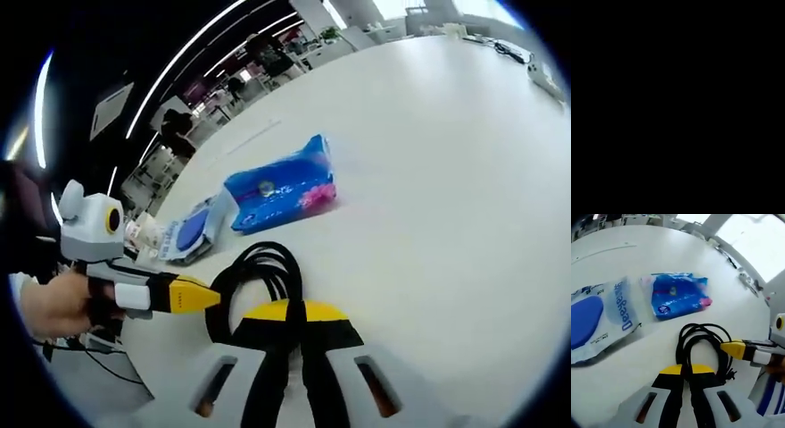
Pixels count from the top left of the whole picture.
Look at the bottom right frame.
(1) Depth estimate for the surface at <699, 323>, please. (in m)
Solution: 0.177 m.
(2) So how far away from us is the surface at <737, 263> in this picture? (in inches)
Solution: 37.7 in.
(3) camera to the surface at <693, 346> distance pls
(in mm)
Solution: 150 mm.
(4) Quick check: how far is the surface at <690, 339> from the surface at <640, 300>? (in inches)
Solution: 4.2 in.
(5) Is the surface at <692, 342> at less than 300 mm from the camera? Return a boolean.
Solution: True
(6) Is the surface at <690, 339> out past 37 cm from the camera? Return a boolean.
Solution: False
